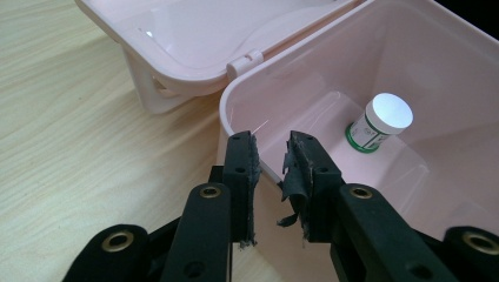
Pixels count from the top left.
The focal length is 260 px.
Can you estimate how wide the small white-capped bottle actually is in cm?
3 cm.
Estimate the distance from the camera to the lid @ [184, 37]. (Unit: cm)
19 cm.
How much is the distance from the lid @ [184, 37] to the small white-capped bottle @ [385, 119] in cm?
19 cm.
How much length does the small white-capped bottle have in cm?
6 cm.
